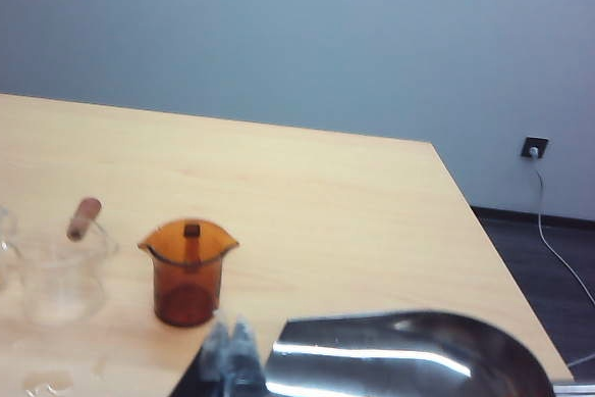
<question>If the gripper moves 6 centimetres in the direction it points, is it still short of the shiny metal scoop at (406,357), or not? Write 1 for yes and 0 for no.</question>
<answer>1</answer>
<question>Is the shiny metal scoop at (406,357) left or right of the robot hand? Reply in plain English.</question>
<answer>The answer is right.</answer>
